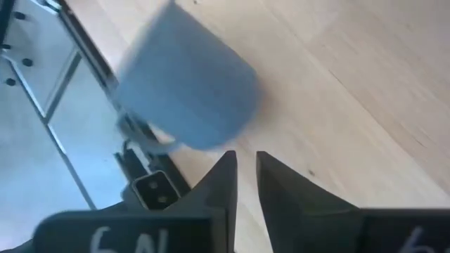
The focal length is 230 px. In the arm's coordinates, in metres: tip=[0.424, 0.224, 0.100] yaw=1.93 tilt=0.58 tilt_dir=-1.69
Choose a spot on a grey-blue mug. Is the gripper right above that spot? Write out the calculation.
Grey-blue mug: at (187, 83)
Spot straight below the gripper: (299, 137)
Offset right in the picture ≈ -0.050 m
Offset up in the picture ≈ 0.041 m
Picture right, in the arm's axes = (cos(yaw), sin(yaw)) = (cos(1.93), sin(1.93)) = (-0.352, 0.936)
Picture up, in the arm's axes = (-sin(yaw), cos(yaw)) = (-0.936, -0.352)
Move = offset right × picture right + offset up × picture up = -0.050 × (-0.352, 0.936) + 0.041 × (-0.936, -0.352) = (-0.021, -0.061) m
Target = tip + move = (0.424, 0.224) + (-0.021, -0.061) = (0.403, 0.163) m
Distance to move = √((-0.021)² + (-0.061)²) = 0.065 m
Lined up (within 0.02 m)? 0.065 ≥ 0.02, so no
